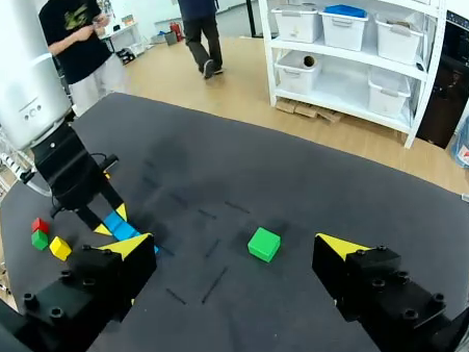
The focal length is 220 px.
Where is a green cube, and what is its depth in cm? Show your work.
Pixel: (264, 244)
Edges: (251, 237), (277, 252)
Size in pixels = √((277 − 251)² + (252 − 237)²) = 30 px
Actual size ≈ 3.7 cm
Depth = focal length × actual size / size in pixels = 220 × 3.7 / 30 = 27.1 cm
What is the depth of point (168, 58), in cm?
296.2
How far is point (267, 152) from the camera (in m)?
0.401
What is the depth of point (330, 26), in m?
1.040
